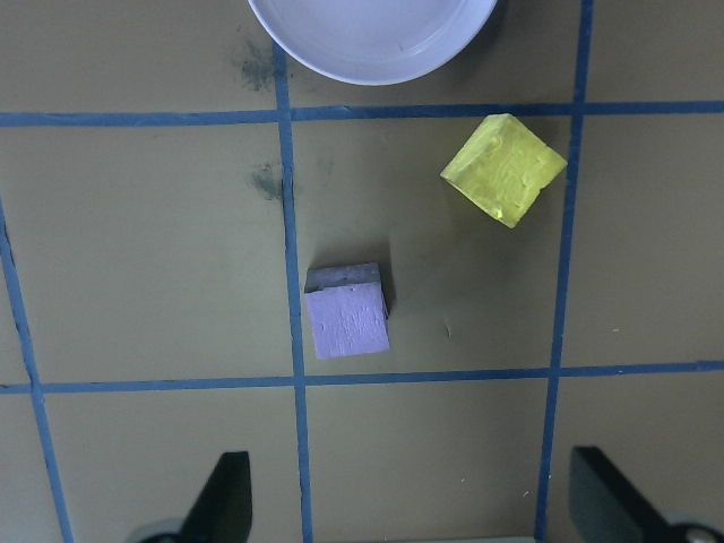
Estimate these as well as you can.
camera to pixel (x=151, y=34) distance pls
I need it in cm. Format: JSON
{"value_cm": 40.0}
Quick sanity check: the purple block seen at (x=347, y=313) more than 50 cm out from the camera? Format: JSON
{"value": false}
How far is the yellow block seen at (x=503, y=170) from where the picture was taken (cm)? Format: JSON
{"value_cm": 38.1}
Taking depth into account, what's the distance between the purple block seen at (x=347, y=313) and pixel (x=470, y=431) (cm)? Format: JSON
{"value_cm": 19.6}
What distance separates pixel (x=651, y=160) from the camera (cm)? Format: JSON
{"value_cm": 44.1}
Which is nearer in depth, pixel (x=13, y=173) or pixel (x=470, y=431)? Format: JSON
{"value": "pixel (x=13, y=173)"}
